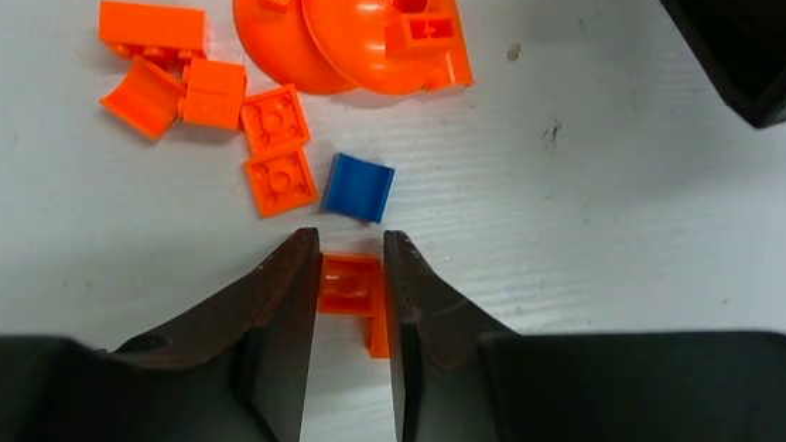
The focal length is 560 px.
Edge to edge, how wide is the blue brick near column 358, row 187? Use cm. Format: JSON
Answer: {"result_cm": 1.7}
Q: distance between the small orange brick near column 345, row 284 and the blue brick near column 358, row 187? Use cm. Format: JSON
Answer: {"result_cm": 2.7}
